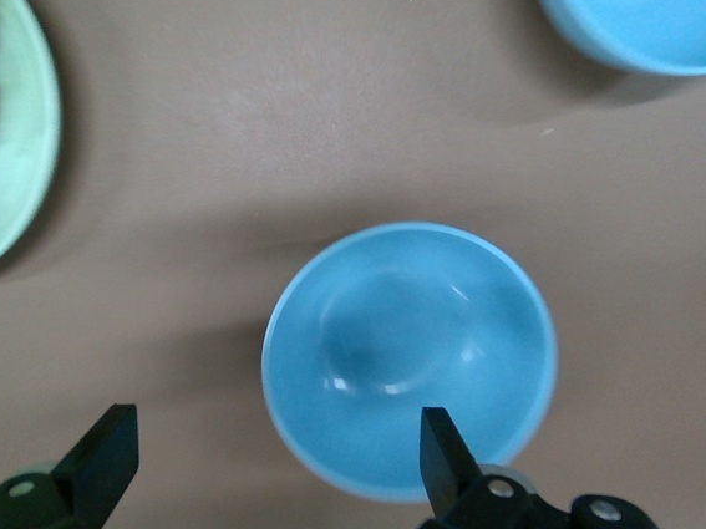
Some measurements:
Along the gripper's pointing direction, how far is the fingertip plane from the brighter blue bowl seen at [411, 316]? 3.8 in.
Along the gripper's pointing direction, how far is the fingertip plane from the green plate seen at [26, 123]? 3.7 in.
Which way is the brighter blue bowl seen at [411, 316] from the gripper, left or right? Right.
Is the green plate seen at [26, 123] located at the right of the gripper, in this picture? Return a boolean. False
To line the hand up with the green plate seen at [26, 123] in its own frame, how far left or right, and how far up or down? Left: 5.4 in; up: 4.4 in.
